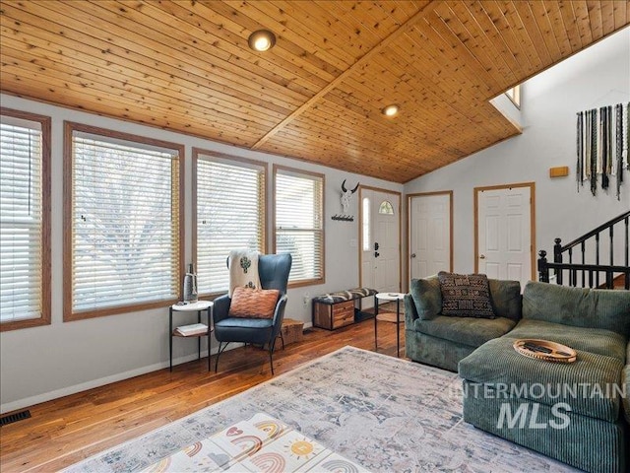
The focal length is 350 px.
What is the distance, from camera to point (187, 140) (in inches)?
141

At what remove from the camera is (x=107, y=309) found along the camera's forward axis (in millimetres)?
3018

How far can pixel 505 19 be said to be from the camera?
304 cm

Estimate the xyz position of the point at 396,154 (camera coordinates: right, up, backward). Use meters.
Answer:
(1.23, 1.24, -5.31)

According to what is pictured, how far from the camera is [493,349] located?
2295mm

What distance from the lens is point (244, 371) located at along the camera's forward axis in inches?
128

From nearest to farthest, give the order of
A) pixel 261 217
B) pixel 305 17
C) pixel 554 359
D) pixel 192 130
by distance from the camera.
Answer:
pixel 554 359 → pixel 305 17 → pixel 192 130 → pixel 261 217

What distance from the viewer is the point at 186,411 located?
2.50 m

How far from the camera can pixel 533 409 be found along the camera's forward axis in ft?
6.56

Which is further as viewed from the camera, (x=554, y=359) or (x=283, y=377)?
(x=283, y=377)

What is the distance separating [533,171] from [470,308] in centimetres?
327

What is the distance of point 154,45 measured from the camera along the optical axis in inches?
95.5

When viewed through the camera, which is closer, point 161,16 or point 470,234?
point 161,16

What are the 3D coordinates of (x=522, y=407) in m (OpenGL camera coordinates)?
(1.20, -0.99, -2.04)

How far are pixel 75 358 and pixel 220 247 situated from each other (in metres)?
1.64

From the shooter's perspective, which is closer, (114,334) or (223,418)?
(223,418)

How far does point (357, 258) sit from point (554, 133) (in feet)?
11.3

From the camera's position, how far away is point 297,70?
119 inches

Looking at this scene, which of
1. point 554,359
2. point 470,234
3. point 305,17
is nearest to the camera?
point 554,359

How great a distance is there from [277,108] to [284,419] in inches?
108

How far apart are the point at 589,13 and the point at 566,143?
2.34 m

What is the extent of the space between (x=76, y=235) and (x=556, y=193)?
237 inches

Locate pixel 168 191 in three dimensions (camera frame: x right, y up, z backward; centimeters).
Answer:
(-144, 44, -346)
